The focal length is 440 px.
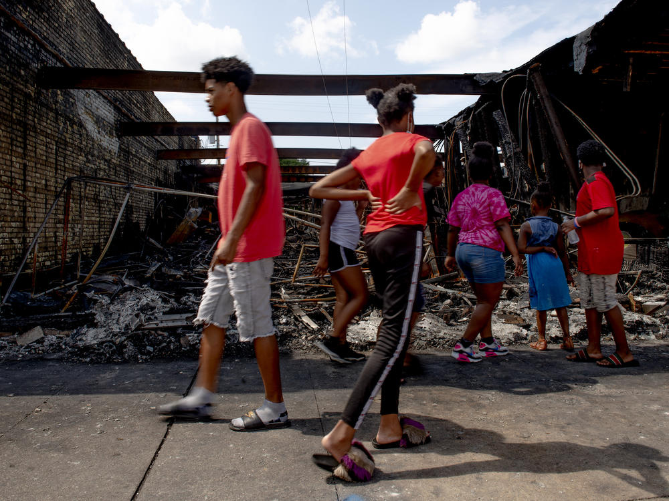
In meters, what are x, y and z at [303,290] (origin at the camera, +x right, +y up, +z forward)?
(-0.48, -0.63, 6.86)

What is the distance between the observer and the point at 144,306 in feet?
18.3

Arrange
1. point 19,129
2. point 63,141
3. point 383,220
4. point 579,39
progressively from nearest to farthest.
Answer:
point 383,220, point 579,39, point 19,129, point 63,141

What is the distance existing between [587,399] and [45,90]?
8.64 metres

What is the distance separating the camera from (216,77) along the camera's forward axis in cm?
261

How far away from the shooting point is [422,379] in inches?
136

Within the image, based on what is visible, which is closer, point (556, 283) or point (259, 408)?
point (259, 408)

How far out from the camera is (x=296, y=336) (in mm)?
4770

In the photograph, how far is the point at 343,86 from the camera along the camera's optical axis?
7180 millimetres

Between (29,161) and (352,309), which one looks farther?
(29,161)

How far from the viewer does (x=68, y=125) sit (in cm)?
822

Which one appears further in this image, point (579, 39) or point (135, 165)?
point (135, 165)

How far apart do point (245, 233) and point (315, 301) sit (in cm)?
365

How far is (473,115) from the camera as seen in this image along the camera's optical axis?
827cm

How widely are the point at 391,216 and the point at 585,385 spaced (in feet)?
7.21

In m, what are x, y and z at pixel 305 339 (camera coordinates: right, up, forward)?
(-0.31, -0.95, 4.71)

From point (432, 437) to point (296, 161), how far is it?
76204mm

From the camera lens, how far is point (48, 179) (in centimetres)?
739

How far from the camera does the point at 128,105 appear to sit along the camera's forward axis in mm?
11656

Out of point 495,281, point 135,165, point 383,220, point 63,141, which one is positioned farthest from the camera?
point 135,165

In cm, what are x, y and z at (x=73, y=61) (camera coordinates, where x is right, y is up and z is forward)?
(-494, 358, 841)

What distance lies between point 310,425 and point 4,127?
6335 millimetres

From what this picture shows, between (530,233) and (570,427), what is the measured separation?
7.52 feet
